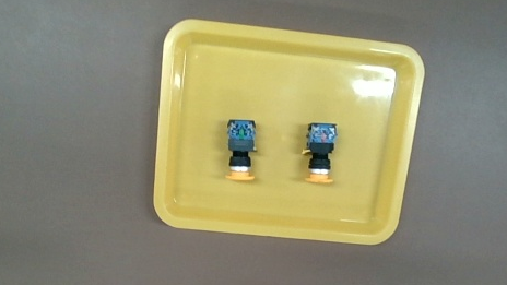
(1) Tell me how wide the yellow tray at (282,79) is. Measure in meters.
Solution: 0.332
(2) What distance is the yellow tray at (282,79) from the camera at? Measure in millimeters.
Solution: 560
